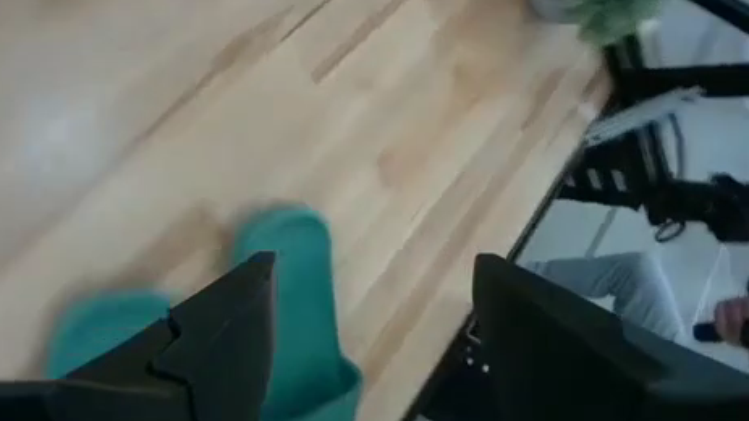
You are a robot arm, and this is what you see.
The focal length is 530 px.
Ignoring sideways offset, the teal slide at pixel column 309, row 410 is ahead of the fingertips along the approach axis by 21 centimeters.
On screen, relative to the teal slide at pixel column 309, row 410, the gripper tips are higher.
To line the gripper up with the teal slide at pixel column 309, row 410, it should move 3 centimeters to the left and 24 centimeters down.
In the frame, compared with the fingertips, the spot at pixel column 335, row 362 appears lower.
